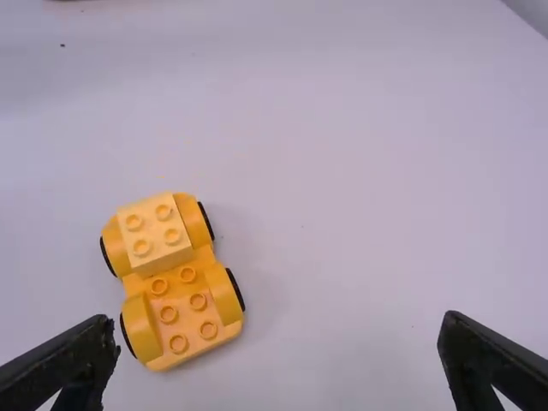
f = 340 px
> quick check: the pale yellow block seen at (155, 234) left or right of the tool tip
From what I can see, left.
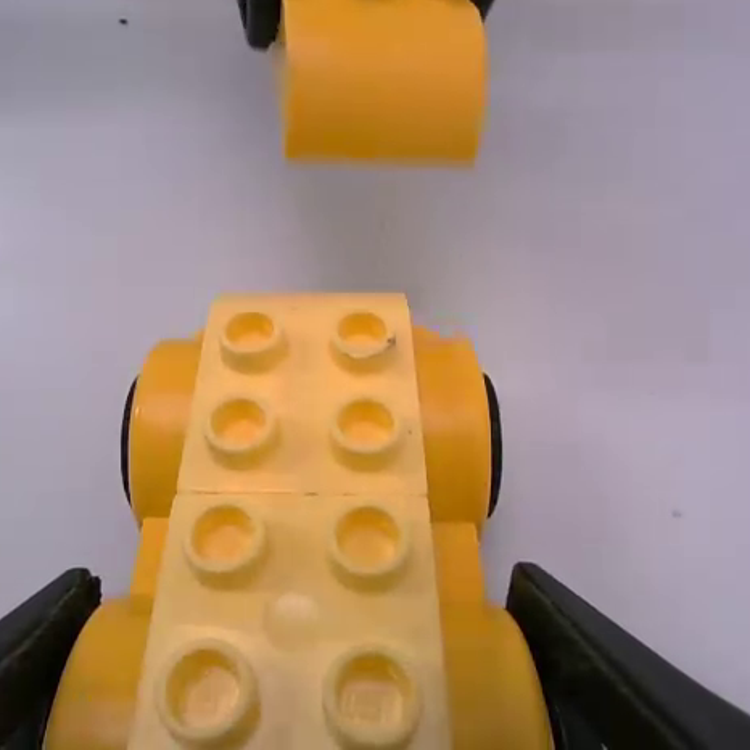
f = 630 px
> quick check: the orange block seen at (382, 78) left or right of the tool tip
From what I can see, right.
